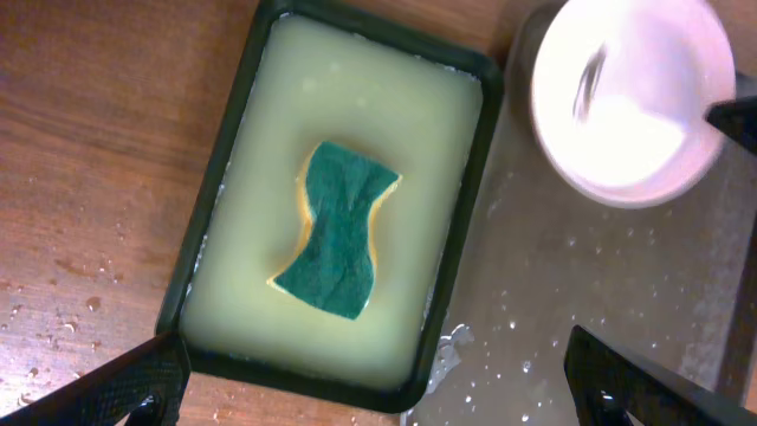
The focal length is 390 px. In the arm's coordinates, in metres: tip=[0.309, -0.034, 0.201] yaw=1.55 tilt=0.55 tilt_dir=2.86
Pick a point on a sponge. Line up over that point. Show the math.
Sponge: at (327, 278)
Where the gripper would land: (336, 275)
Offset right in the picture ≈ -0.007 m
Offset up in the picture ≈ -0.002 m
Picture right, in the arm's axes = (cos(yaw), sin(yaw)) = (cos(1.55), sin(1.55)) = (0.021, 1.000)
Picture up, in the arm's axes = (-sin(yaw), cos(yaw)) = (-1.000, 0.021)
Move = offset right × picture right + offset up × picture up = -0.007 × (0.021, 1.000) + (-0.002) × (-1.000, 0.021) = (0.002, -0.007) m
Target = tip + move = (0.309, -0.034) + (0.002, -0.007) = (0.311, -0.041) m
Distance to move = √(0.002² + (-0.007)²) = 0.007 m
Already lined up (within 0.02 m)? 0.007 < 0.02, so yes
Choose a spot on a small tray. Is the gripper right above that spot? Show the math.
Small tray: at (319, 389)
Where the gripper would land: (336, 275)
Offset right in the picture ≈ -0.011 m
Offset up in the picture ≈ -0.090 m
Picture right, in the arm's axes = (cos(yaw), sin(yaw)) = (cos(1.55), sin(1.55)) = (0.021, 1.000)
Picture up, in the arm's axes = (-sin(yaw), cos(yaw)) = (-1.000, 0.021)
Move = offset right × picture right + offset up × picture up = -0.011 × (0.021, 1.000) + (-0.090) × (-1.000, 0.021) = (0.090, -0.013) m
Target = tip + move = (0.309, -0.034) + (0.090, -0.013) = (0.399, -0.047) m
Distance to move = √(0.090² + (-0.013)²) = 0.091 m
Lined up (within 0.02 m)? 0.091 ≥ 0.02, so no
